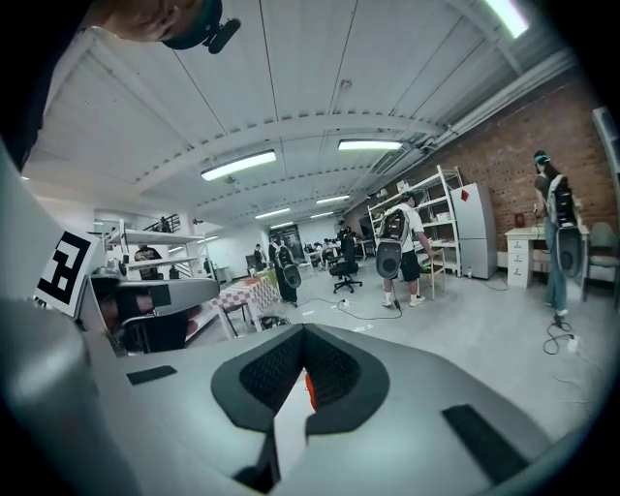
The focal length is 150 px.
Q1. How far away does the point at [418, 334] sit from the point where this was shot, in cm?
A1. 115.3

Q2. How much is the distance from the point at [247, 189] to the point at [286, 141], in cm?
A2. 171.8

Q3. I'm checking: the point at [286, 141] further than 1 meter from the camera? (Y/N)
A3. Y

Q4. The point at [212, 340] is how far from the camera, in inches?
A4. 71.6

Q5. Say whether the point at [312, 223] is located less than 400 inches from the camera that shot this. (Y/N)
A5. Y

